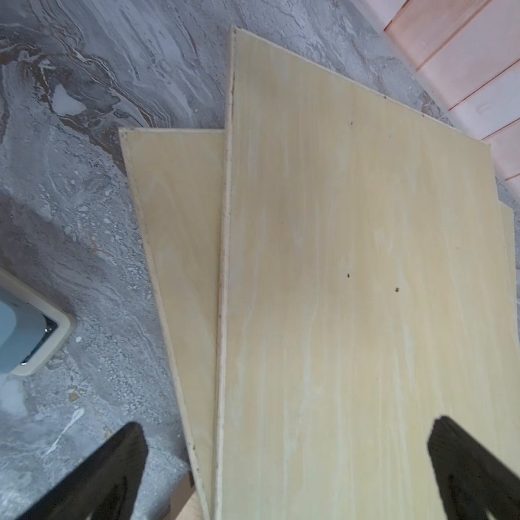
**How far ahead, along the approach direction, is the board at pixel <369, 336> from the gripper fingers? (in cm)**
Approx. 10.2 centimeters.

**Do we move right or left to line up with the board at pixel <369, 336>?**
It's right for the board at pixel <369, 336>.

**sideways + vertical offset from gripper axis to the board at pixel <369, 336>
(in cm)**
Move 5.8 centimeters to the right and 4.8 centimeters down.

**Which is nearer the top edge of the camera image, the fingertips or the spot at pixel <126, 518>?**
The fingertips are closer to the top edge than the spot at pixel <126, 518>.

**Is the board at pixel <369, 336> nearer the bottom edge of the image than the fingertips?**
No.

